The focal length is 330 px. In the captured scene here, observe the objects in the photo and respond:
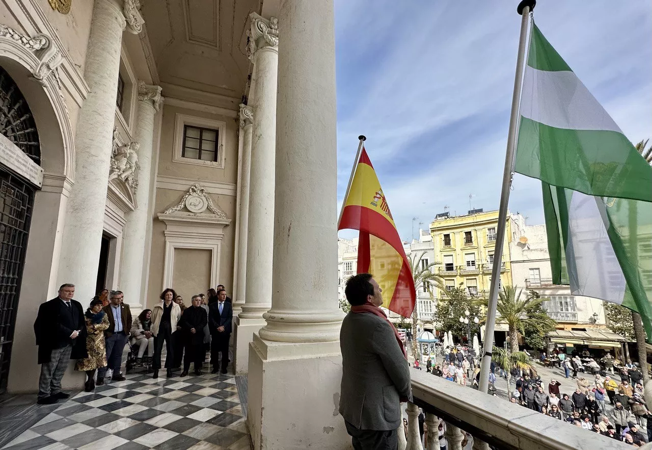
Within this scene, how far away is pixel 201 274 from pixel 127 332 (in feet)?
17.2

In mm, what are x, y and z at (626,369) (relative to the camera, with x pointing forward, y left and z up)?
(20750, -18740, -8965)

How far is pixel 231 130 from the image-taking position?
12.5 meters

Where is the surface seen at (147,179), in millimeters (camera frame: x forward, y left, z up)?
(10180, 5441, 1393)

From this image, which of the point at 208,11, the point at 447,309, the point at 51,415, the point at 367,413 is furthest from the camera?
the point at 447,309

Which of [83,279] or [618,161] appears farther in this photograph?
[83,279]

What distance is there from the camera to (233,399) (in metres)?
4.54

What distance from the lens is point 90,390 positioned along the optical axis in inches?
195

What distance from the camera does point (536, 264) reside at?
36.2 meters

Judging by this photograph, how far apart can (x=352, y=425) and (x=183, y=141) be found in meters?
11.9

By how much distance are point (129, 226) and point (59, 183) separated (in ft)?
15.5

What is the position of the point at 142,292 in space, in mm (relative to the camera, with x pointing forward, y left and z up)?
(10281, 5653, -2083)

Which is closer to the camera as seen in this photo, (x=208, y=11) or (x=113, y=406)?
(x=113, y=406)

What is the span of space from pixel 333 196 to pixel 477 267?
41.5 m

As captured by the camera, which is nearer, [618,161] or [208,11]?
[618,161]

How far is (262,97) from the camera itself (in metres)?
6.47

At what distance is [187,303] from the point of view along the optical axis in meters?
11.2

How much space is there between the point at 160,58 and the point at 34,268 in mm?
8686

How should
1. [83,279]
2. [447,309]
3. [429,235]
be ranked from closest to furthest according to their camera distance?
[83,279]
[447,309]
[429,235]

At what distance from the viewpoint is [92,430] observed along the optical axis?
3.51 metres

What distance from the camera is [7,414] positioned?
387 centimetres

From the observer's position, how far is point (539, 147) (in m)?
2.57

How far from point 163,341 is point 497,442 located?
5.89 m
